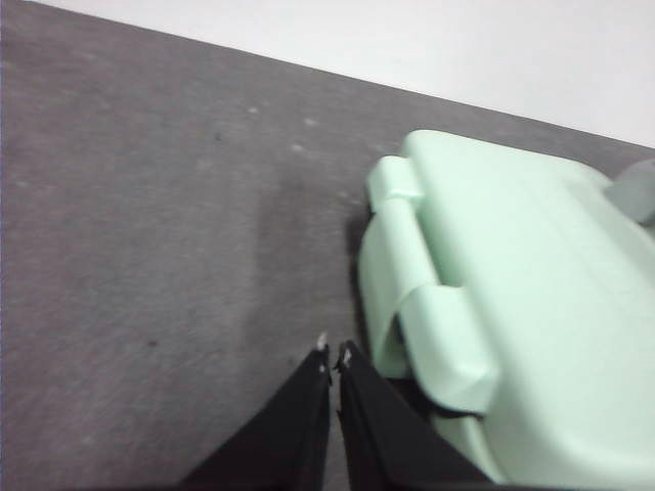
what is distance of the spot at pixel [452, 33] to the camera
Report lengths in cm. ~65.0cm
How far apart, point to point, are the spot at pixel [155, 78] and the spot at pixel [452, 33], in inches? ~15.9in
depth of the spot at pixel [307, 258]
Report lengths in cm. ~32.5cm
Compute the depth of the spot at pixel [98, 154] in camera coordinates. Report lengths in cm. ~35.8cm
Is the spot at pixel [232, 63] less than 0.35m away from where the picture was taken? no
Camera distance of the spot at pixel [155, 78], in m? ~0.499m
